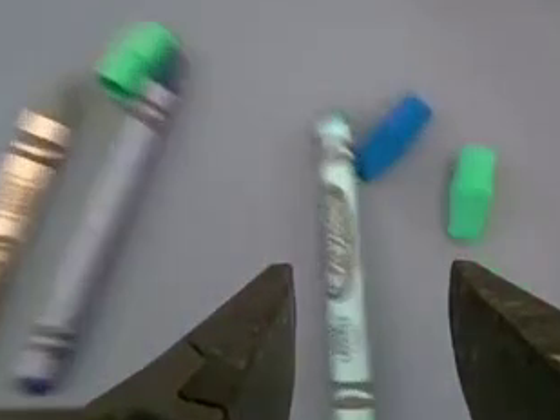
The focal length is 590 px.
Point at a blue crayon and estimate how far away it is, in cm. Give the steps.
Location: (392, 138)
Opposite edges: (358, 173), (425, 101)
Span in the image = √((425 - 358)² + (173 - 101)²) = 98 px
True span ≈ 2.6 cm
Depth = focal length · true span / span in the image = 590 · 2.6 / 98 = 15.7 cm
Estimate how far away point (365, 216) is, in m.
0.16
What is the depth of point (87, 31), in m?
0.16
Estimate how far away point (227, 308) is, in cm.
8.6
